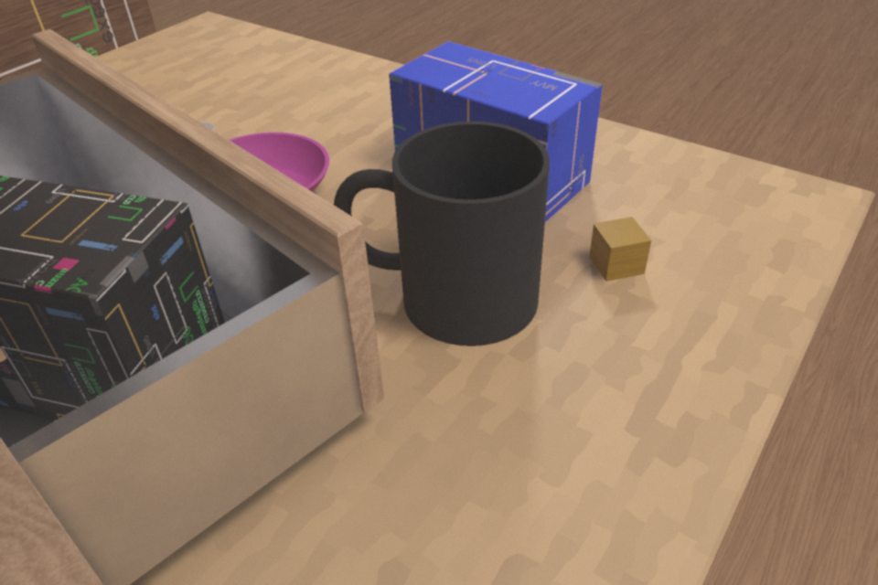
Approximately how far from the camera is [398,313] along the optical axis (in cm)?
40.3

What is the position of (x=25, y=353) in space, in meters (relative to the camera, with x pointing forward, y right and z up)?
(0.298, -0.172, -0.025)

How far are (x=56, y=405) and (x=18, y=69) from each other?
0.596 m

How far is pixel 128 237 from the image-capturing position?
0.286m

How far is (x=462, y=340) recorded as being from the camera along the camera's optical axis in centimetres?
38.0

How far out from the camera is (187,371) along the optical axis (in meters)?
0.243

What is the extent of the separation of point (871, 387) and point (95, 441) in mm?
1698

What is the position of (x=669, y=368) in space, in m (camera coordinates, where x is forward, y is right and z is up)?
(0.366, 0.118, -0.039)

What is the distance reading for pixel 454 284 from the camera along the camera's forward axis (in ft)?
1.166

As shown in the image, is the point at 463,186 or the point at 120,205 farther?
the point at 463,186

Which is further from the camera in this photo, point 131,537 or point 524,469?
point 524,469

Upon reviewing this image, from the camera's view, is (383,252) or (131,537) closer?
(131,537)

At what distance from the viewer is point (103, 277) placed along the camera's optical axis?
0.875ft

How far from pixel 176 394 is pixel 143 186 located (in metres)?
0.176

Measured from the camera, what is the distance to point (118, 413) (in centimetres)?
23.0

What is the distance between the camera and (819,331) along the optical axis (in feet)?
5.536

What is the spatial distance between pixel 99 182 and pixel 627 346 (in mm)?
331
